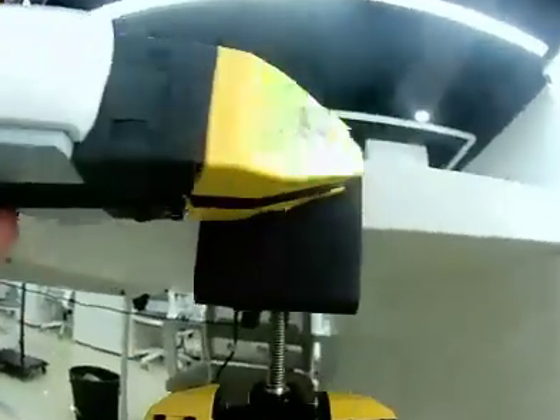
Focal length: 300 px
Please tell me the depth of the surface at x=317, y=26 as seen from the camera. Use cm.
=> 225.6 cm.
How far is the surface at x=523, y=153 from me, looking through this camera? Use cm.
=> 226.4 cm.
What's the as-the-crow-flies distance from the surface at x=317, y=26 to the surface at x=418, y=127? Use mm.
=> 1653 mm.
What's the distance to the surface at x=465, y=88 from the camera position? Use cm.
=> 254.9 cm.
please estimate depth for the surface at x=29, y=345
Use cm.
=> 160.0 cm.
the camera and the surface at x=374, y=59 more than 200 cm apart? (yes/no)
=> Yes.
